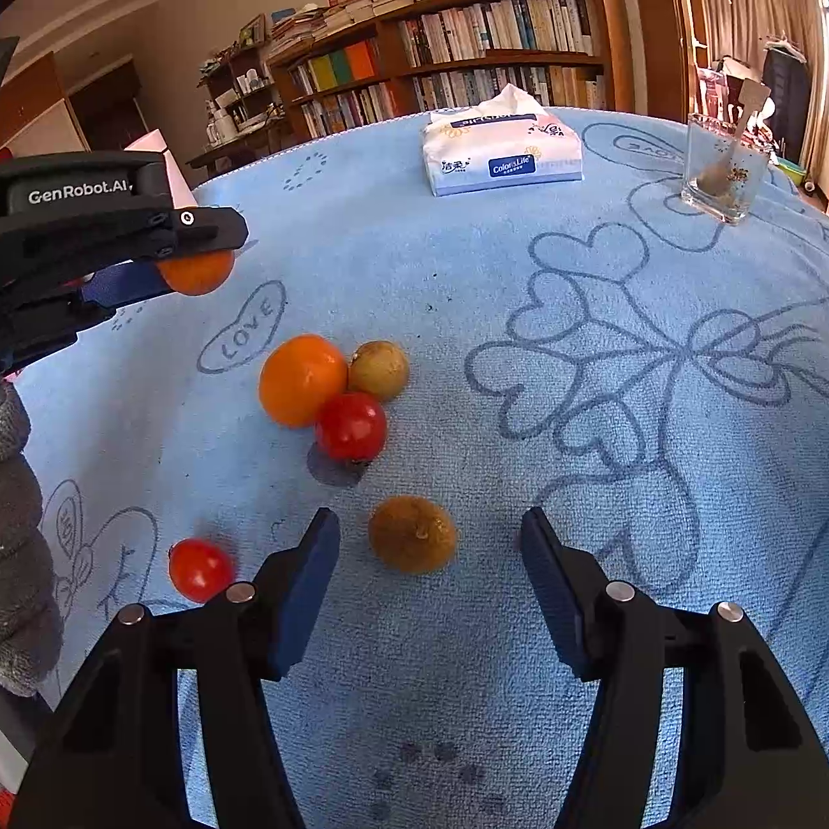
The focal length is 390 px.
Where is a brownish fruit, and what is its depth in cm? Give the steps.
Position in the image: (379, 370)
Edges: (351, 359), (409, 380)
Size in the image = sqrt((409 - 351)**2 + (380 - 359)**2) = 62 px
True size ~ 2.5 cm
Depth = focal length * true size / size in the image = 390 * 2.5 / 62 = 15.7 cm
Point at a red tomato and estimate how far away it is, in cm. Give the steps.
Position in the image: (352, 426)
Edges: (315, 428), (387, 428)
Size in the image = 387 - 315 = 72 px
True size ~ 2.8 cm
Depth = focal length * true size / size in the image = 390 * 2.8 / 72 = 15.2 cm
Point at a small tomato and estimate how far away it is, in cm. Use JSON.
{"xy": [200, 569], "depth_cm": 11.9}
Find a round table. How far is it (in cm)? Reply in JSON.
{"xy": [559, 287], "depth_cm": 18.5}
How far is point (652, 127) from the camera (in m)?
0.29
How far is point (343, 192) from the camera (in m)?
0.32
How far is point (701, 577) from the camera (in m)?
0.10
